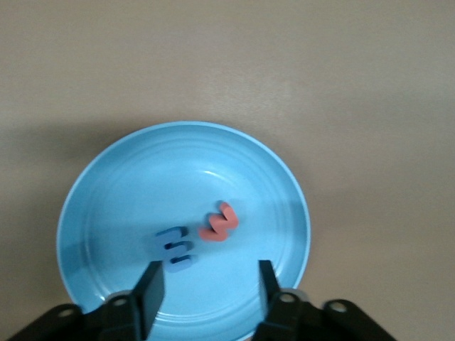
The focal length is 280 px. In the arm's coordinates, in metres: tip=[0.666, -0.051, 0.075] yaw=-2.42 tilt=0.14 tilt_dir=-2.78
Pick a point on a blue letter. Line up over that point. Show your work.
Blue letter: pixel (174, 249)
Going straight down, the gripper lands at: (204, 227)
Gap right in the image: about -0.025 m
Gap up in the image: about -0.015 m
Image right, in the arm's axes = (cos(yaw), sin(yaw)) = (cos(-2.42), sin(-2.42)) = (-0.751, -0.661)
Image up, in the arm's axes = (-sin(yaw), cos(yaw)) = (0.661, -0.751)
Move = gap right * image right + gap up * image up = -0.025 * (-0.751, -0.661) + (-0.015) * (0.661, -0.751) = (0.009, 0.028) m
Target = tip + move = (0.666, -0.051) + (0.009, 0.028) = (0.675, -0.023) m
Distance to move = sqrt(0.009^2 + 0.028^2) = 0.029 m
Lined up before moving (within 0.02 m)? 0.029 >= 0.02, so no
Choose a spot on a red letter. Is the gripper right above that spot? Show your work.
Red letter: pixel (219, 224)
Going straight down, the gripper lands at: (204, 227)
Gap right in the image: about 0.012 m
Gap up in the image: about 0.005 m
Image right, in the arm's axes = (cos(yaw), sin(yaw)) = (cos(-2.42), sin(-2.42)) = (-0.751, -0.661)
Image up, in the arm's axes = (-sin(yaw), cos(yaw)) = (0.661, -0.751)
Move = gap right * image right + gap up * image up = 0.012 * (-0.751, -0.661) + 0.005 * (0.661, -0.751) = (-0.006, -0.012) m
Target = tip + move = (0.666, -0.051) + (-0.006, -0.012) = (0.660, -0.063) m
Distance to move = sqrt((-0.006)^2 + (-0.012)^2) = 0.013 m
Lined up (within 0.02 m)? 0.013 < 0.02, so yes
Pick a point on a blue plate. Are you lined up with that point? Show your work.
Blue plate: pixel (93, 192)
Going straight down, the gripper lands at: (204, 227)
Gap right in the image: about -0.083 m
Gap up in the image: about 0.037 m
Image right, in the arm's axes = (cos(yaw), sin(yaw)) = (cos(-2.42), sin(-2.42)) = (-0.751, -0.661)
Image up, in the arm's axes = (-sin(yaw), cos(yaw)) = (0.661, -0.751)
Move = gap right * image right + gap up * image up = -0.083 * (-0.751, -0.661) + 0.037 * (0.661, -0.751) = (0.087, 0.027) m
Target = tip + move = (0.666, -0.051) + (0.087, 0.027) = (0.753, -0.024) m
Distance to move = sqrt(0.087^2 + 0.027^2) = 0.091 m
Lined up (within 0.02 m)? 0.091 >= 0.02, so no
